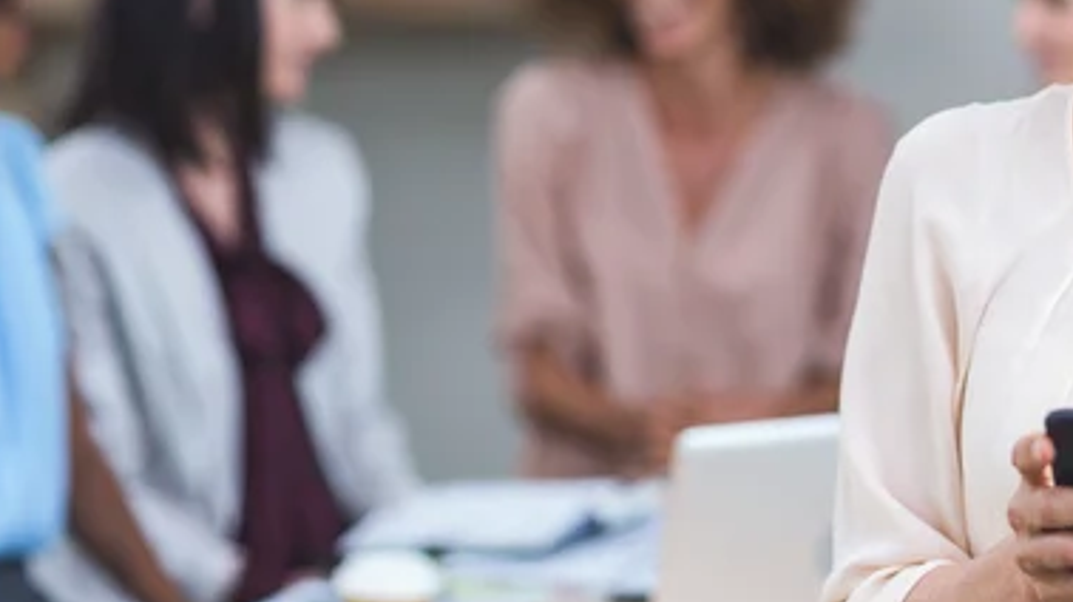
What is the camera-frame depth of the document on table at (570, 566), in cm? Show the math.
Opposite edges: (441, 565), (661, 525)
Physical size across the line of sight ≈ 24.8 cm
Size in pixels = √((661 - 441)² + (565 - 525)²) = 224 px
Focal length ≈ 2670 px
Depth = focal length × physical size / size in pixels = 2670 × 24.8 / 224 = 295.6 cm
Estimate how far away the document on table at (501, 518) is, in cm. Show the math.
Opposite edges: (364, 518), (650, 516)
Physical size across the line of sight ≈ 33.7 cm
Size in pixels = √((650 - 364)² + (518 - 516)²) = 286 px
Depth = focal length × physical size / size in pixels = 2670 × 33.7 / 286 = 314.6 cm
